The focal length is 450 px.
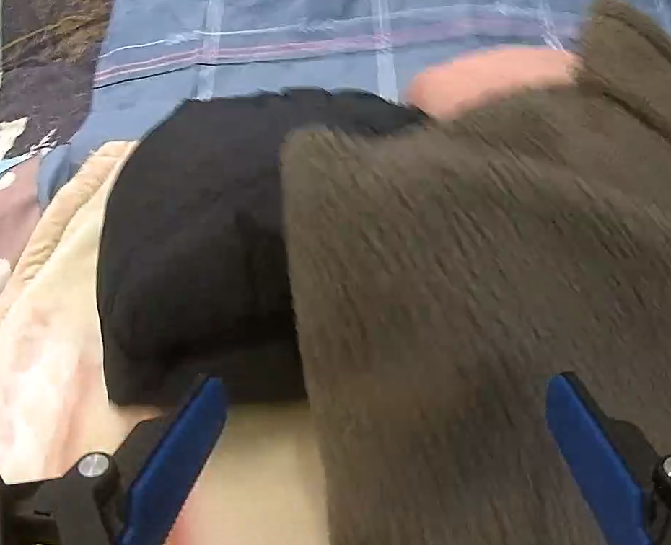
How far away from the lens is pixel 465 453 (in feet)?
0.450

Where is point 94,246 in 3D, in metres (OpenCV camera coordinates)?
(-0.239, -0.023, 0.393)

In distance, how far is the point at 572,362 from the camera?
0.141 metres

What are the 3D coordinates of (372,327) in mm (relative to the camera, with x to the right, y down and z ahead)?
(13, 19, 150)

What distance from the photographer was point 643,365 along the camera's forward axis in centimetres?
14.0

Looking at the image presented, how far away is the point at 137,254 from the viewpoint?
0.664 ft

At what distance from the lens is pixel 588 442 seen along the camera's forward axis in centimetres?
8.1

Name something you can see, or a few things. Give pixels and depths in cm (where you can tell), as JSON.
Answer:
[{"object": "black garment", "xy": [197, 259], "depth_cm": 19.7}, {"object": "large brown fleece garment", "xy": [601, 302]}]

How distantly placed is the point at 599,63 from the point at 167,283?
27.1 centimetres

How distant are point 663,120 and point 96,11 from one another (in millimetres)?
934

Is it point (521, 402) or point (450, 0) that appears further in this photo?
point (450, 0)

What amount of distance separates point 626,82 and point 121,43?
801 millimetres

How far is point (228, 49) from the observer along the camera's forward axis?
66.9 centimetres

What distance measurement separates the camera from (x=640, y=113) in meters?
0.194

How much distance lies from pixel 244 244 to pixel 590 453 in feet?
0.536

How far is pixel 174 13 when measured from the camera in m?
0.663

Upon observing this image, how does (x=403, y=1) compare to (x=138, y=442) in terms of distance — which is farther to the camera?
(x=403, y=1)

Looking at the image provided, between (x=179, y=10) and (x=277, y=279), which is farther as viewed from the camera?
(x=179, y=10)
